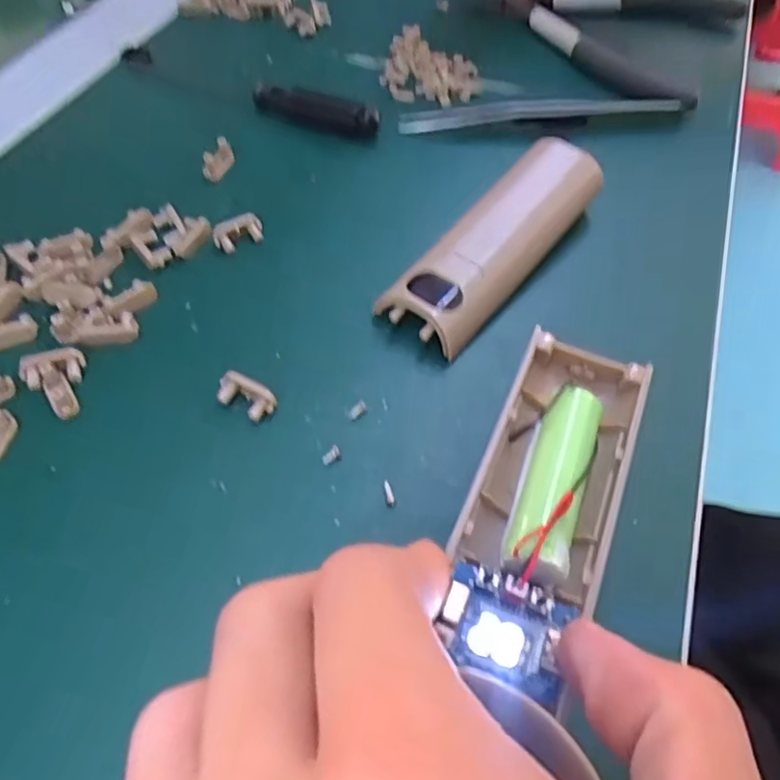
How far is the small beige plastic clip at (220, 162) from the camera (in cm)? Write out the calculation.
Edges: (231, 146), (203, 176)
True size parallel to the image plane ≈ 1.7 cm
Size in the image = sqrt((231 - 203)^2 + (176 - 146)^2) = 41 px
Focal length ≈ 640 px
Depth = focal length * true size / size in the image = 640 * 1.7 / 41 = 26.5 cm
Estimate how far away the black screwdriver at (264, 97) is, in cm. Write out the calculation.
Edges: (123, 61), (380, 126)
True size parallel to the image plane ≈ 12.4 cm
Size in the image = sqrt((380 - 123)^2 + (126 - 61)^2) = 265 px
Depth = focal length * true size / size in the image = 640 * 12.4 / 265 = 29.9 cm
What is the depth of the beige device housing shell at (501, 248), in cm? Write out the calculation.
Edges: (420, 339), (598, 163)
True size parallel to the image plane ≈ 9.3 cm
Size in the image = sqrt((598 - 420)^2 + (339 - 163)^2) = 250 px
Depth = focal length * true size / size in the image = 640 * 9.3 / 250 = 23.8 cm
